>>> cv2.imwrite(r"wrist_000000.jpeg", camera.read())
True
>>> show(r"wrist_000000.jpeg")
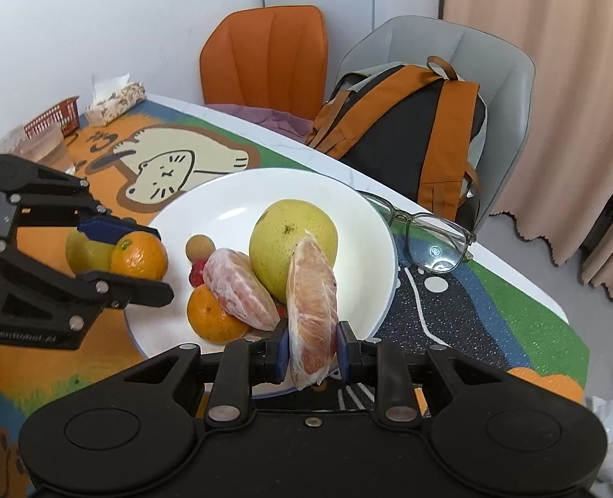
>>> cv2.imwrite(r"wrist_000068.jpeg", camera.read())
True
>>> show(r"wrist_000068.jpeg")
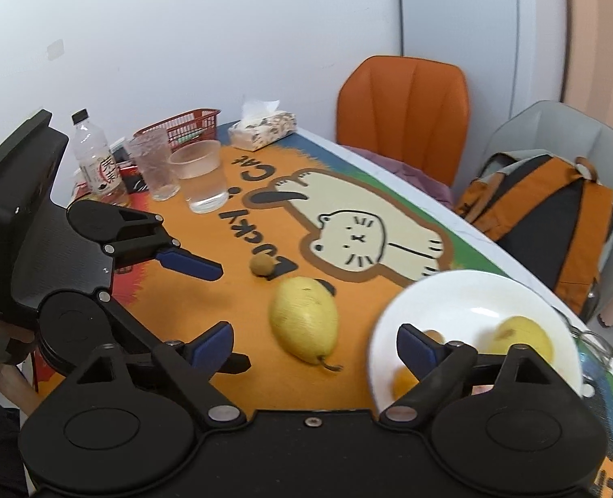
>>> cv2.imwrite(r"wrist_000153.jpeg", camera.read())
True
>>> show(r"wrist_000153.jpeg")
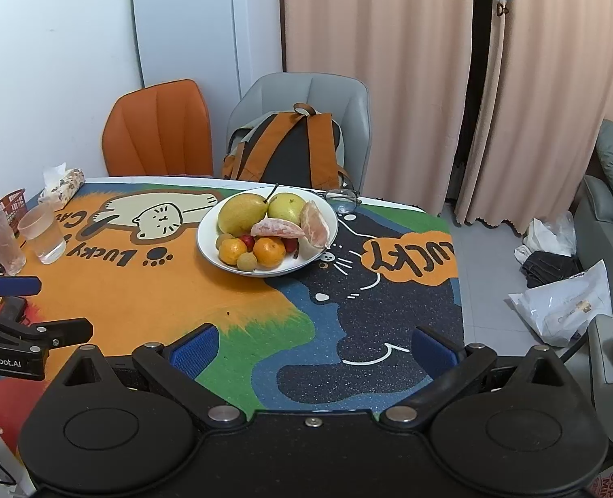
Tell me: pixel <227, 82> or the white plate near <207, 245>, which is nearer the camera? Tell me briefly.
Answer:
It looks like the white plate near <207, 245> is nearer.
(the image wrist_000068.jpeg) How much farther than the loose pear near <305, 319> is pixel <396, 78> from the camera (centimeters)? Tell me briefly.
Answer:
My estimate is 67.3 centimeters.
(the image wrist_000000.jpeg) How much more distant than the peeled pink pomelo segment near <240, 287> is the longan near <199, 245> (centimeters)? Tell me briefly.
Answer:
The longan near <199, 245> is 8.1 centimeters farther back.
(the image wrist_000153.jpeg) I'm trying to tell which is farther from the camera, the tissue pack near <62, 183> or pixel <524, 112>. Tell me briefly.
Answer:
Looks like pixel <524, 112>.
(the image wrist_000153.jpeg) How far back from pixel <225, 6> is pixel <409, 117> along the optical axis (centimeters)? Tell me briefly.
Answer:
I'd say 55.0 centimeters.
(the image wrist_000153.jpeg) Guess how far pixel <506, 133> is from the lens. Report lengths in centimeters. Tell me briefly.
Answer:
Close to 123.9 centimeters.
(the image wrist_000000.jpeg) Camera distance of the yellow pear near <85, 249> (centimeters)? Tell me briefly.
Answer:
It's 21.4 centimeters away.
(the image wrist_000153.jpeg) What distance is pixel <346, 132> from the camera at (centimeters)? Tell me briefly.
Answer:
80.1 centimeters, roughly.
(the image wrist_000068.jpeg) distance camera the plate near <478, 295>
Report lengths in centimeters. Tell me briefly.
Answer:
It's about 27.0 centimeters away.
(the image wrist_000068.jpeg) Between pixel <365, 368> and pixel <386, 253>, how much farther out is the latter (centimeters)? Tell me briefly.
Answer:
11.0 centimeters.
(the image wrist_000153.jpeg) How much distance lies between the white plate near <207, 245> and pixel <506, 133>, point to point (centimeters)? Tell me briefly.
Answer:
Around 155.4 centimeters.
